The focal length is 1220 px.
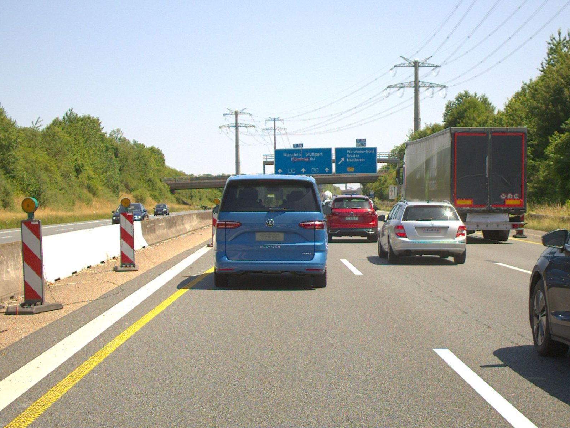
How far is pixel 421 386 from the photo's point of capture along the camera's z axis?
9.82 meters

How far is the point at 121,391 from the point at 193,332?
160 inches

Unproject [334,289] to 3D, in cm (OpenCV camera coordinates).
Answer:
(81, 122, 2002)

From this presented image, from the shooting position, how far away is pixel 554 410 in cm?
875

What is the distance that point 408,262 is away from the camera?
27.8m

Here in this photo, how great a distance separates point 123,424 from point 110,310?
26.9 feet

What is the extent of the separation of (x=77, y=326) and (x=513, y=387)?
6100 millimetres

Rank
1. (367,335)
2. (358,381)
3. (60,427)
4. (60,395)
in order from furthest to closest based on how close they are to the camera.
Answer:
(367,335) → (358,381) → (60,395) → (60,427)

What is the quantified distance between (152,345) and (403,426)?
478cm

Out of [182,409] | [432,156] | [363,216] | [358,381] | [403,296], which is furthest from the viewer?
[432,156]

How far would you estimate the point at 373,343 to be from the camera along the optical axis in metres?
12.5

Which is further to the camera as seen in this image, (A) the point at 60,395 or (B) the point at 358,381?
(B) the point at 358,381

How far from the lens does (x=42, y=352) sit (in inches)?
465

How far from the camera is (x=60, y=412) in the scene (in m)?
8.57

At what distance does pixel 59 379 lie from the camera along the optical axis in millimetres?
10186

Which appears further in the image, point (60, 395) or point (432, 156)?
point (432, 156)

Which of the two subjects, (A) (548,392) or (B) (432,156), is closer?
(A) (548,392)

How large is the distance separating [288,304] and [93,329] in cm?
409

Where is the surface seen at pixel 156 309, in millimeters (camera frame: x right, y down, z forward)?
(-1713, 1268, 16342)

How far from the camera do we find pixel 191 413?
856 centimetres

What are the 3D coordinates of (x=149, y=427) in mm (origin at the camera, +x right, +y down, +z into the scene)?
(-888, 1394, 8033)

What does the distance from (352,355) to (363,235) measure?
29580 mm

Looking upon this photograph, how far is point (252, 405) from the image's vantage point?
8946 millimetres
